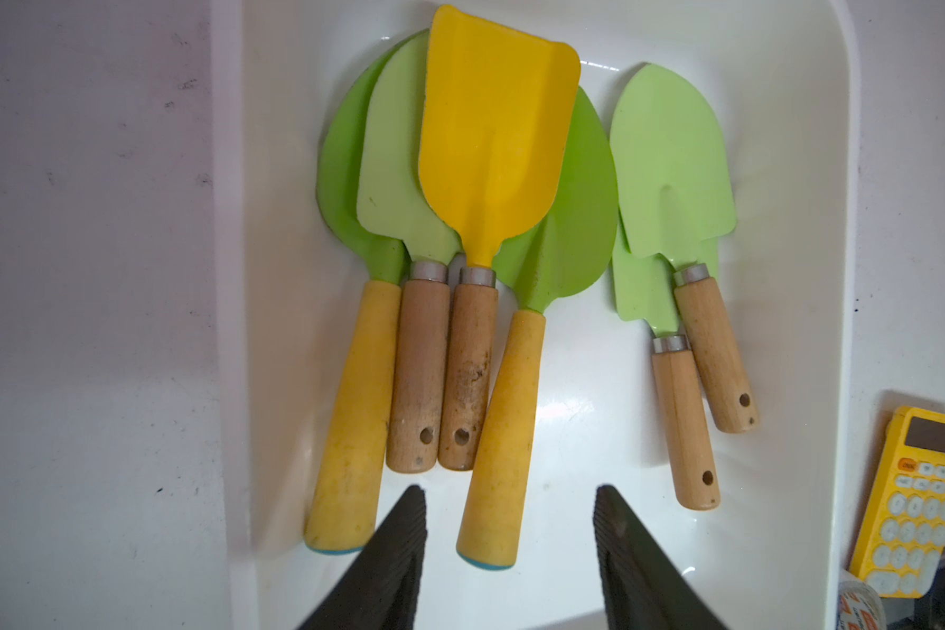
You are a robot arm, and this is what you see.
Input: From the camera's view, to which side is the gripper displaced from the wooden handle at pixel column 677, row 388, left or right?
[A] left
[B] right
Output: A
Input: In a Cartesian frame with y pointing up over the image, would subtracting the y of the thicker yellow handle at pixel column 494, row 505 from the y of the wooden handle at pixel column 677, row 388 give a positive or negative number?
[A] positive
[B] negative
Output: A
